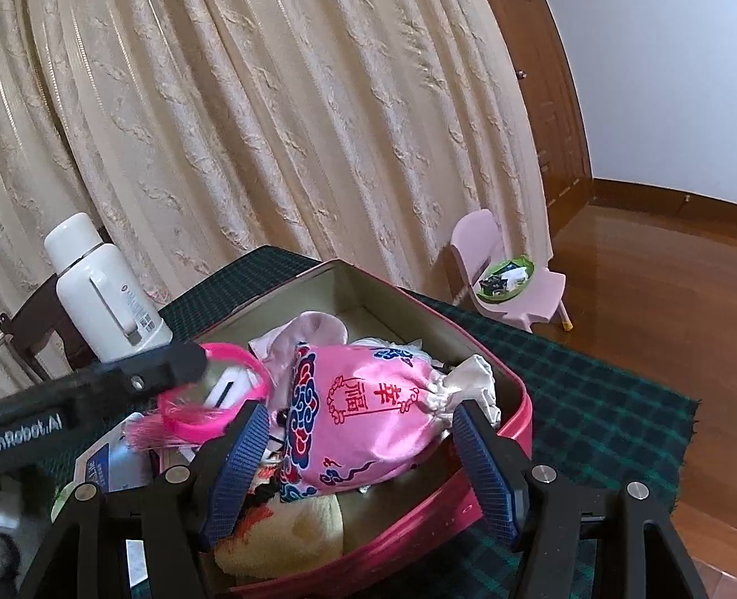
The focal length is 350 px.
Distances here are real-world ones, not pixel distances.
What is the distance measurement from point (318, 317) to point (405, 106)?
2.999 feet

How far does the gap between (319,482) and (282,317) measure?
207 mm

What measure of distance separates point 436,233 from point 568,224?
1.344 metres

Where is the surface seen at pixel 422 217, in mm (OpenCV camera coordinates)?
(166, -256, 1048)

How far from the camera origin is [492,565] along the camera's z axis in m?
0.115

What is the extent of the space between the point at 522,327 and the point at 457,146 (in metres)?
0.610

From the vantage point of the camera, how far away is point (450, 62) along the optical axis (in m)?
0.943

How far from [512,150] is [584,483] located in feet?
4.330

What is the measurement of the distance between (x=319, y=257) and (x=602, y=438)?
0.783m

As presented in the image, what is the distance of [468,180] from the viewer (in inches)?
43.20

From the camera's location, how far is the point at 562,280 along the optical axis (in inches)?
40.02

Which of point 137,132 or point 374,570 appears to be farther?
point 137,132

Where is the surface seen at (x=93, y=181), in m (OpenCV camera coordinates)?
(-0.554, -0.247, 0.509)

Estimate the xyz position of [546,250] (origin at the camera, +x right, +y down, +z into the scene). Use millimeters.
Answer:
(818, -229, 1435)

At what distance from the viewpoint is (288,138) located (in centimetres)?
73.9

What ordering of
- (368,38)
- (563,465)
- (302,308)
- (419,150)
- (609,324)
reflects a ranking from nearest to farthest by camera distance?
1. (563,465)
2. (302,308)
3. (368,38)
4. (419,150)
5. (609,324)

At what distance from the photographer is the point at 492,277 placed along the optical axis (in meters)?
1.106

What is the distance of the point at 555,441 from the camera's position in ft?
0.510

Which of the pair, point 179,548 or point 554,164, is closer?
point 179,548

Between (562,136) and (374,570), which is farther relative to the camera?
(562,136)

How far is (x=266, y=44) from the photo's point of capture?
25.21 inches

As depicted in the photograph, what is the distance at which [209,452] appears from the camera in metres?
0.080

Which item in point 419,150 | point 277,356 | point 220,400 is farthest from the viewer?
point 419,150
